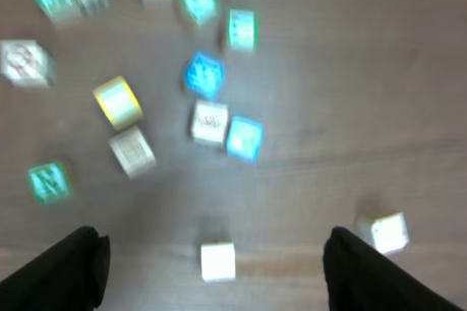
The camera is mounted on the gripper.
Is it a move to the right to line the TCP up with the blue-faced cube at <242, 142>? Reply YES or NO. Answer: YES
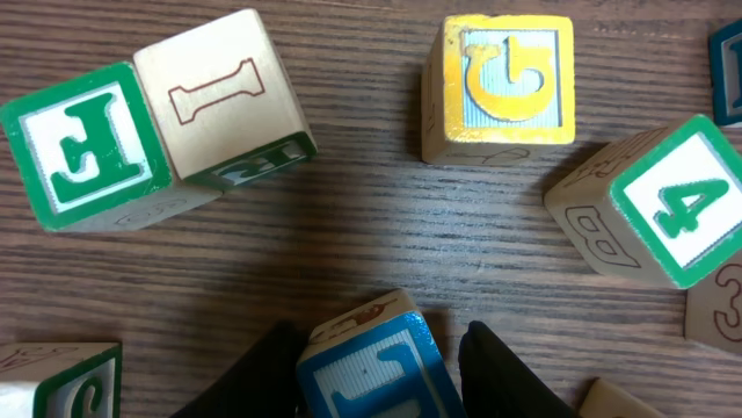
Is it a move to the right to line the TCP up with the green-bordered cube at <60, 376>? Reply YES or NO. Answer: NO
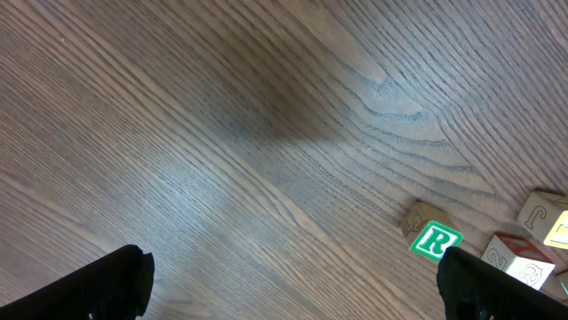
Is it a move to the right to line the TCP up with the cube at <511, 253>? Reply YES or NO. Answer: YES
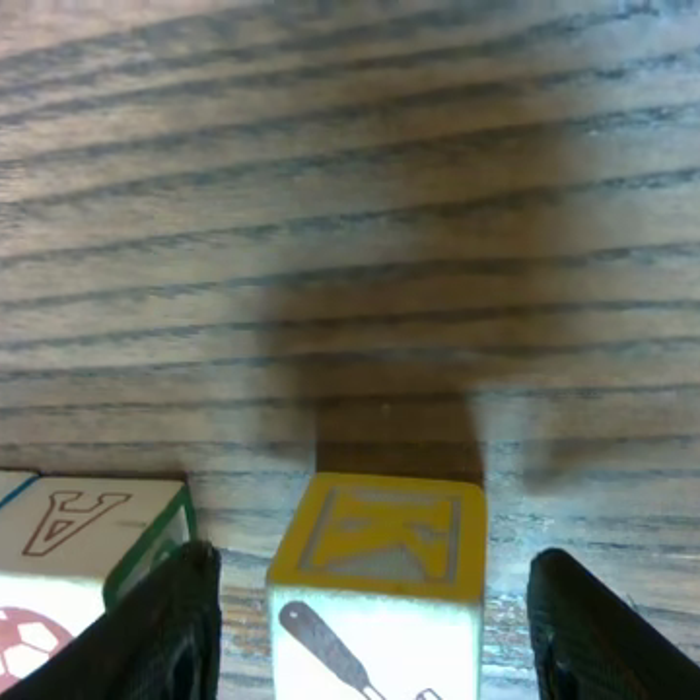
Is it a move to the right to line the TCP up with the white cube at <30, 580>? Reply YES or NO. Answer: NO
